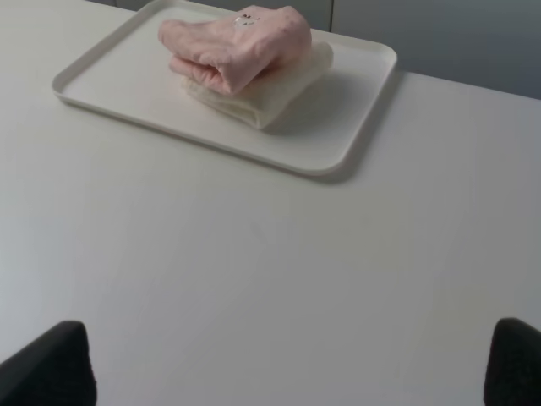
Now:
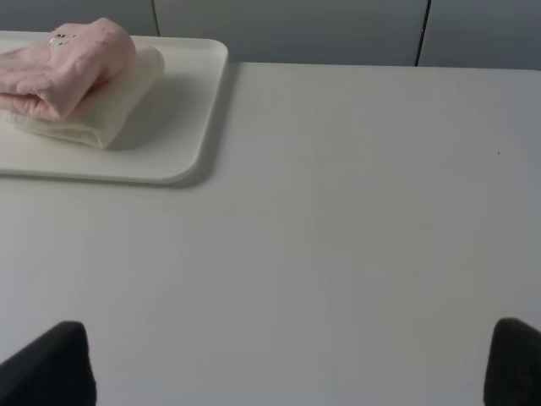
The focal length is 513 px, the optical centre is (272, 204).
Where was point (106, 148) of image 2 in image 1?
[262, 129]
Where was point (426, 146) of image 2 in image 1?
out of view
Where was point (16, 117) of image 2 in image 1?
[191, 84]
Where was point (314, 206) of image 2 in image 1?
[454, 233]
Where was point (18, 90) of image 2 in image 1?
[200, 60]
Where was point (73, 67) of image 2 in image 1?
[253, 48]
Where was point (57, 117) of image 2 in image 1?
[228, 91]
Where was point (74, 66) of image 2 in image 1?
[254, 47]
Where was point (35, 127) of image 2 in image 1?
[205, 97]
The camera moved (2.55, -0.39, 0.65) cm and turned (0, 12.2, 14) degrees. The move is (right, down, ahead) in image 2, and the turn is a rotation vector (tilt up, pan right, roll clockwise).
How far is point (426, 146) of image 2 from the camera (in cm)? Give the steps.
Match in image 1: out of view, so can't triangulate
Depth by eye ≈ 54.9 cm
